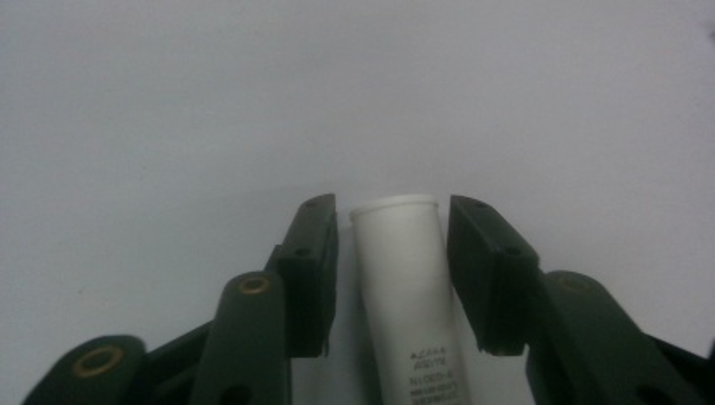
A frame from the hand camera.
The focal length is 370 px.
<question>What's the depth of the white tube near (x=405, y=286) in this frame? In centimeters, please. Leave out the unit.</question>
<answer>8.8</answer>
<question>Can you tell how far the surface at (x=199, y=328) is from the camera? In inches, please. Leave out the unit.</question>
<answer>2.6</answer>
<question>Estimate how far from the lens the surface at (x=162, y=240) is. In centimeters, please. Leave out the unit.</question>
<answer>10.6</answer>
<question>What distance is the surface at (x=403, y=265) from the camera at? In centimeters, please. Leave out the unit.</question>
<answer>8.9</answer>
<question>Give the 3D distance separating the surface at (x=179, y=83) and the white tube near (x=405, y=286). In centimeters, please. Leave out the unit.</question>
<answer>9.8</answer>
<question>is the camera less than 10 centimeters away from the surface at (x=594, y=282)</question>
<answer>yes</answer>
